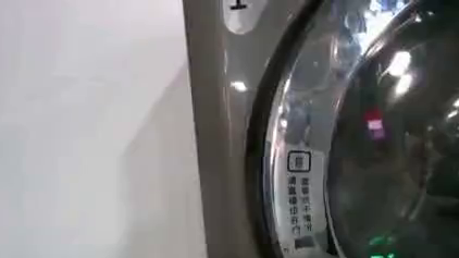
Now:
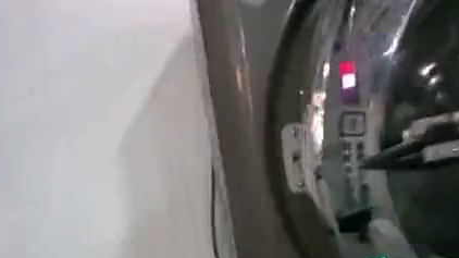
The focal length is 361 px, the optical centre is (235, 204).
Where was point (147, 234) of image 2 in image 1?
[142, 241]
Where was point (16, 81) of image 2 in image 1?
[24, 83]
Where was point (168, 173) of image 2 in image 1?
[167, 182]
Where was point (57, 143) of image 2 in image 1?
[59, 146]
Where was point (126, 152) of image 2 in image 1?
[127, 159]
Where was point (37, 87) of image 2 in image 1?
[44, 90]
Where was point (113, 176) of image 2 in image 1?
[113, 182]
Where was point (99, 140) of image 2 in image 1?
[101, 146]
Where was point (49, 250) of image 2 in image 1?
[45, 252]
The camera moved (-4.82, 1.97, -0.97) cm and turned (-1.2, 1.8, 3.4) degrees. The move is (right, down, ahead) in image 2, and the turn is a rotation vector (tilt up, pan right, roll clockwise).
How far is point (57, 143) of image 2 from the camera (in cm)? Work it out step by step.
Match in image 1: (59, 146)
Lens distortion: small
Corrected for the turn = (59, 146) rotated by (1.2, -1.8, -3.4) degrees = (41, 148)
Disparity in x = 41 - 57 = -16 px
Pixels from centre = 41 - 235 = -194 px
Depth = (focal length · move right - pixels from centre · move ahead) / disparity = (361 · (-4.82) - (-194) · (-0.97)) / (-16) = (-1740.02 - 188.18) / (-16) = -1928.2 / (-16) = 120.5 cm
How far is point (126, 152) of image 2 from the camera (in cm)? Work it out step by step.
Match in image 1: (127, 159)
Lens distortion: small
Corrected for the turn = (127, 159) rotated by (1.2, -1.8, -3.4) degrees = (111, 158)
Disparity in x = 111 - 126 = -15 px
Pixels from centre = 111 - 235 = -124 px
Depth = (focal length · move right - pixels from centre · move ahead) / disparity = (361 · (-4.82) - (-124) · (-0.97)) / (-15) = (-1740.02 - 120.28) / (-15) = -1860.3 / (-15) = 124.0 cm
